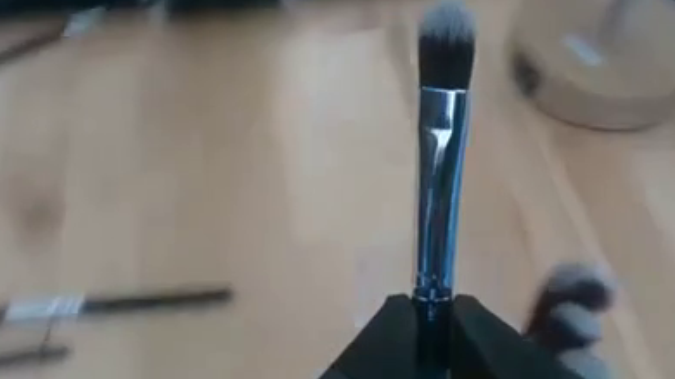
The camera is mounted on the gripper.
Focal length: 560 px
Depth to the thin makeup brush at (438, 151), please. Looks like 105 millimetres.
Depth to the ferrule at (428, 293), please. Looks like 103 millimetres.
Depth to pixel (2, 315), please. Looks like 351 millimetres.
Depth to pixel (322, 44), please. Looks like 488 millimetres.
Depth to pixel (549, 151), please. Looks like 412 millimetres.
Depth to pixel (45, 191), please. Looks like 409 millimetres.
